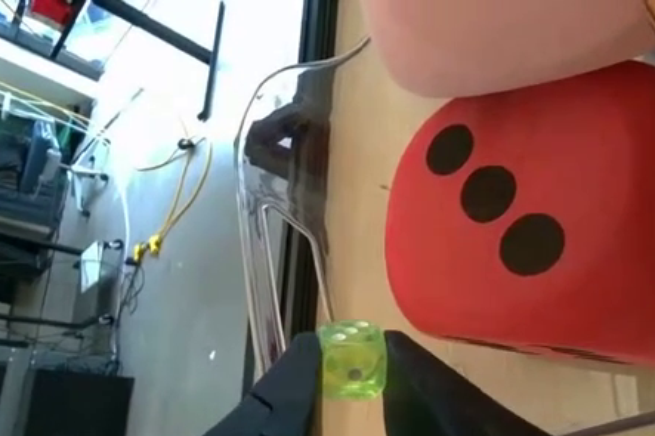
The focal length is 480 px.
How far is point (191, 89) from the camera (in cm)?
285.2
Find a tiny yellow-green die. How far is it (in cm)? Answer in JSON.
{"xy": [352, 359], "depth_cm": 9.8}
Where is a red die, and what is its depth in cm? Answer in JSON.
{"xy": [558, 222], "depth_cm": 12.3}
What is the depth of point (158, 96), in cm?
326.8
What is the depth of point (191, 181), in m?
2.58
